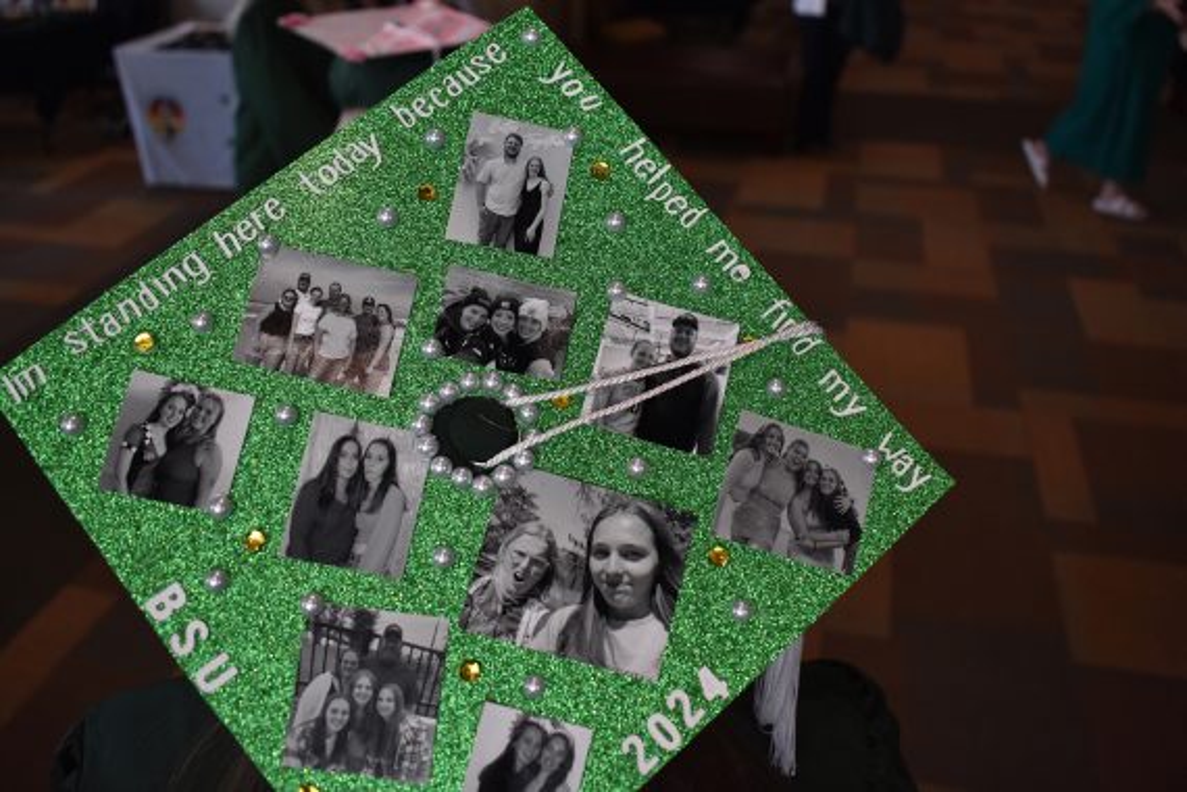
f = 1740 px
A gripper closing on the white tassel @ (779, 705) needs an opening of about 1.8 cm.
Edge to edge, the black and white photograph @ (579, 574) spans 7.7 cm.
